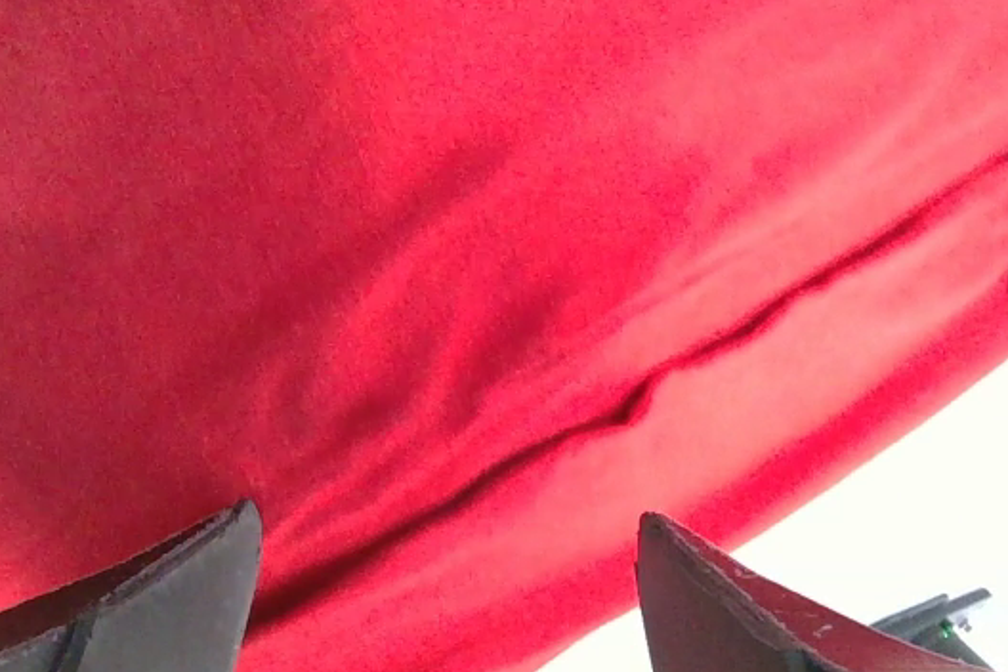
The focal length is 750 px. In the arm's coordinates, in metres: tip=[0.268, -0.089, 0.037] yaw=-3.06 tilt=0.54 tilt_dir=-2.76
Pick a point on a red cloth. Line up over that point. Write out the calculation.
Red cloth: at (470, 270)
Going straight down, the gripper lands at: (397, 457)
Gap right in the image ≈ 0.018 m
Gap up in the image ≈ 0.040 m
Image right, in the arm's axes = (cos(yaw), sin(yaw)) = (cos(-3.06), sin(-3.06)) = (-0.997, -0.082)
Image up, in the arm's axes = (-sin(yaw), cos(yaw)) = (0.082, -0.997)
Move = gap right × image right + gap up × image up = 0.018 × (-0.997, -0.082) + 0.040 × (0.082, -0.997) = (-0.015, -0.041) m
Goal = tip + move = (0.268, -0.089) + (-0.015, -0.041) = (0.253, -0.130) m
Distance to move = √((-0.015)² + (-0.041)²) = 0.044 m
Lined up before the move (within 0.02 m)? 0.044 ≥ 0.02, so no
